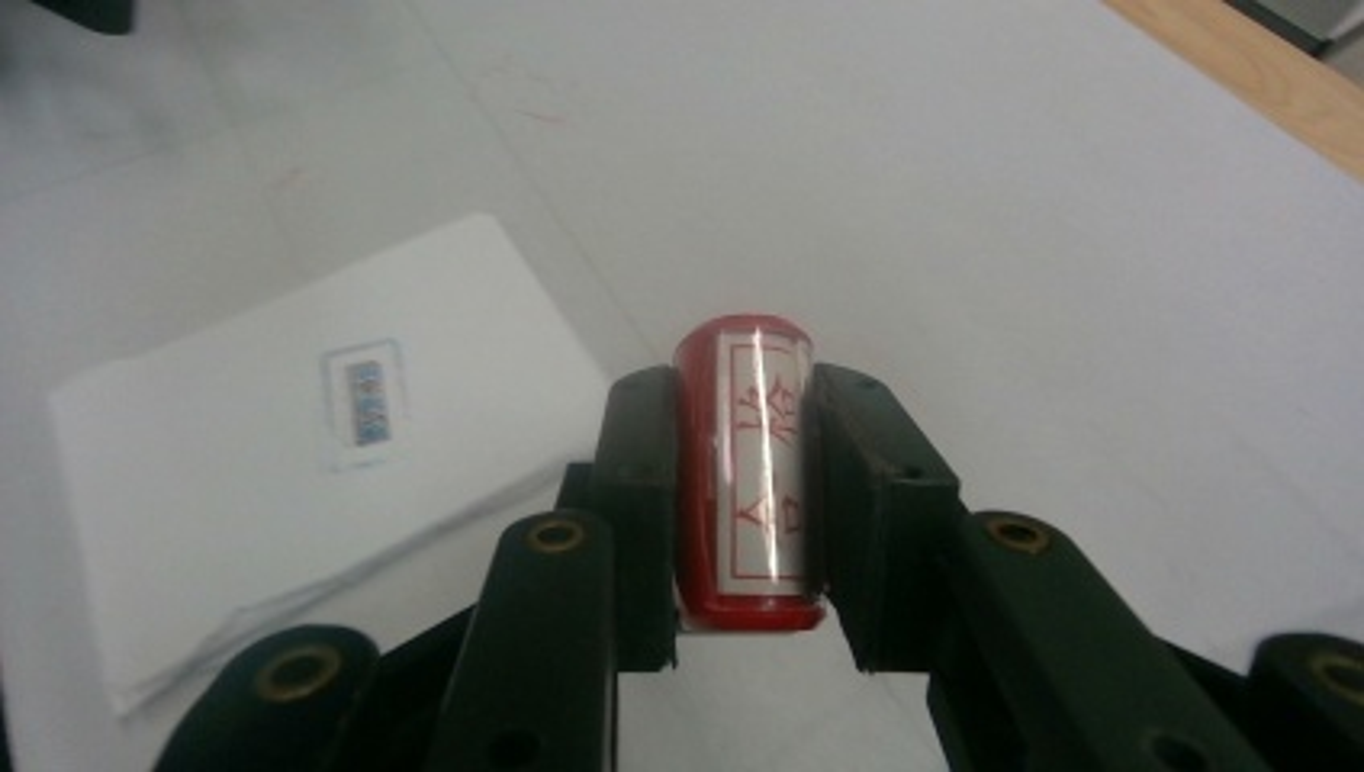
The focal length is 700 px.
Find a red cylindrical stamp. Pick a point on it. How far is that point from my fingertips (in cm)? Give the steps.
Where the fingertips would meet: pixel (736, 425), depth ≈ 11.2 cm
Red cylindrical stamp: pixel (744, 583), depth ≈ 8.9 cm
Forward = object depth − fingertip depth = 8.9 − 11.2 = -2.3 cm
Right of the fingertips ≈ -0.1 cm
Down from the fingertips ≈ 1.9 cm
Straight-line distance = √(forward² + right² + down²) = √((-2.3)² + (-0.1)² + 1.9²) = 3.0 cm
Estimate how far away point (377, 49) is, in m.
0.310
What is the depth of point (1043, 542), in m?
0.070
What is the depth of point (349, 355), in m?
0.228
